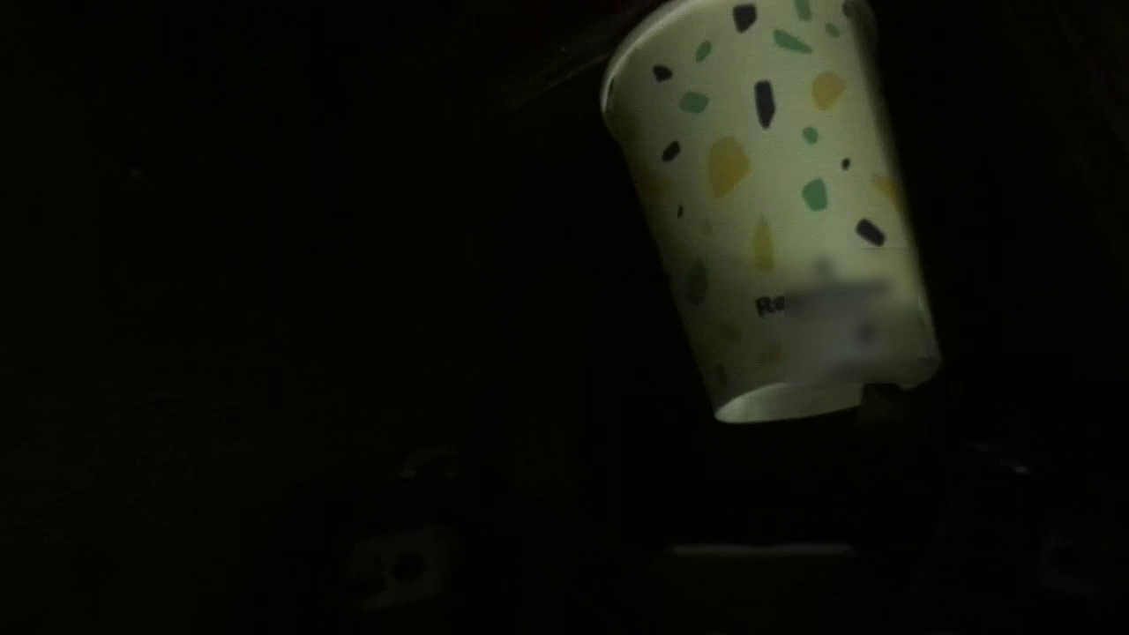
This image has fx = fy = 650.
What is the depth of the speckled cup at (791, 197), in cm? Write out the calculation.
Real span ~ 6.8 cm
Endpoints: (650, 227), (897, 176)
Span in the image = sqrt((897 - 650)**2 + (227 - 176)**2) = 252 px
Distance from the camera = focal length * real span / span in the image = 650 * 6.8 / 252 = 17.5 cm
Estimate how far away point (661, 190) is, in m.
0.192
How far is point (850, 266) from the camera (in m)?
0.161
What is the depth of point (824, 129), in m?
0.173
